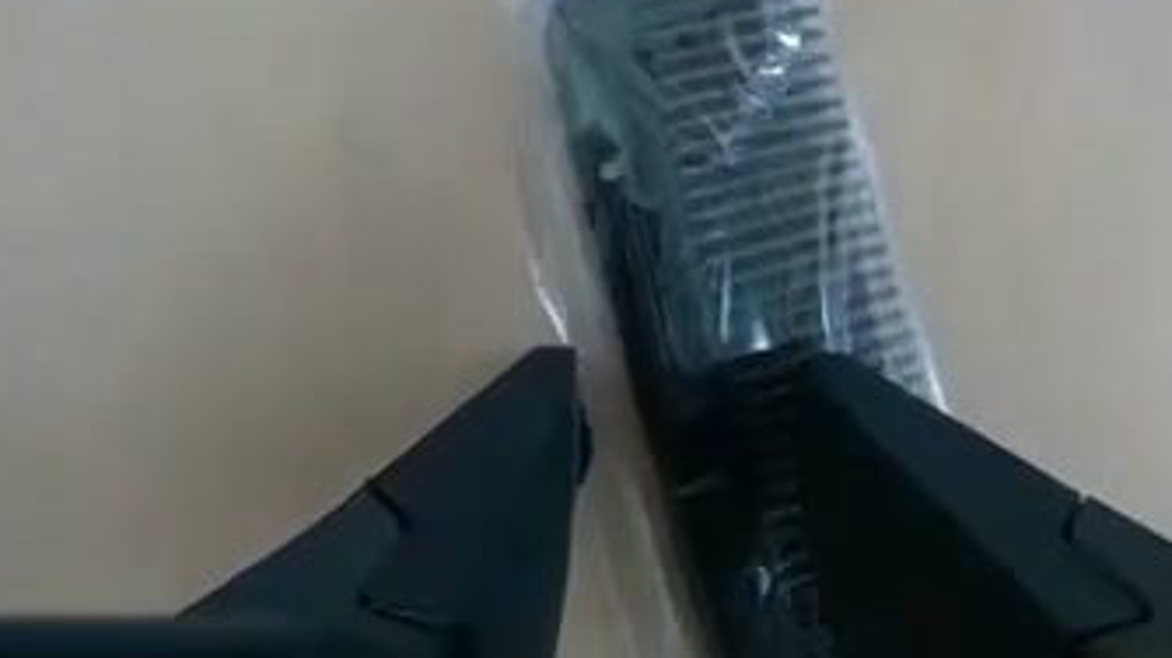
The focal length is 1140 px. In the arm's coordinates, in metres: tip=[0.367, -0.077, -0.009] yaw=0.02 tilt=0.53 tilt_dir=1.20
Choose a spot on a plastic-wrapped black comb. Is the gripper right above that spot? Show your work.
Plastic-wrapped black comb: pixel (715, 225)
Where the gripper would land: (681, 397)
Offset right in the picture ~ 0.000 m
Offset up in the picture ~ 0.016 m
Picture right, in the arm's axes = (cos(yaw), sin(yaw)) = (cos(0.02), sin(0.02)) = (1.000, 0.020)
Picture up, in the arm's axes = (-sin(yaw), cos(yaw)) = (-0.020, 1.000)
Move = offset right * picture right + offset up * picture up = 0.000 * (1.000, 0.020) + 0.016 * (-0.020, 1.000) = (0.000, 0.016) m
Target = tip + move = (0.367, -0.077) + (0.000, 0.016) = (0.367, -0.061) m
Length of the move = sqrt(0.000**2 + 0.016**2) = 0.016 m
Lined up (within 0.02 m)? 0.016 < 0.02, so yes
